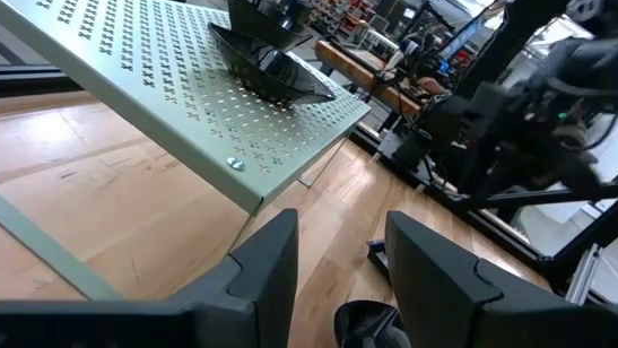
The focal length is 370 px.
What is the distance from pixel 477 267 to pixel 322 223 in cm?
40.8

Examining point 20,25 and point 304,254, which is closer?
point 20,25

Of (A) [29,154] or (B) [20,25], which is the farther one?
(A) [29,154]

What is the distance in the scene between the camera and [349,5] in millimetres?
3600

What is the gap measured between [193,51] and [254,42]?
0.069 metres

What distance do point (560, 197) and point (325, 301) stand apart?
634 millimetres

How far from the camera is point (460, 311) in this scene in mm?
65

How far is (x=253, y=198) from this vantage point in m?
0.176

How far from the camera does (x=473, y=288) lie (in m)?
0.063

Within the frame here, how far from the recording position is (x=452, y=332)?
0.068 m

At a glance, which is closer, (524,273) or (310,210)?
(310,210)

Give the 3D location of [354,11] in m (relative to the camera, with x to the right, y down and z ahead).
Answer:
(0.451, -1.619, 3.604)

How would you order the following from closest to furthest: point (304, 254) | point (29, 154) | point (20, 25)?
point (20, 25) → point (29, 154) → point (304, 254)

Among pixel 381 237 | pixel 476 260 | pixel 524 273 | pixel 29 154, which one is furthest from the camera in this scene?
pixel 524 273

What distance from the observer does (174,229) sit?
1.095 feet

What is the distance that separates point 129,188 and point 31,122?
0.113 metres

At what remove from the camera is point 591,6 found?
0.359 metres

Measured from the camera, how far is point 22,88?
14.49 inches

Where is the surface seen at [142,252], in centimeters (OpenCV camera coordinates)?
(-13.4, 6.3, 29.8)

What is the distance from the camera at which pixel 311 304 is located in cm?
34.7

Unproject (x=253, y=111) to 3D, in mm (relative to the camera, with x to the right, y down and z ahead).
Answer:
(-39, -44, 258)

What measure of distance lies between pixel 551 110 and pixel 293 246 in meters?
0.375

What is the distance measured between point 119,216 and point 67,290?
0.081 metres
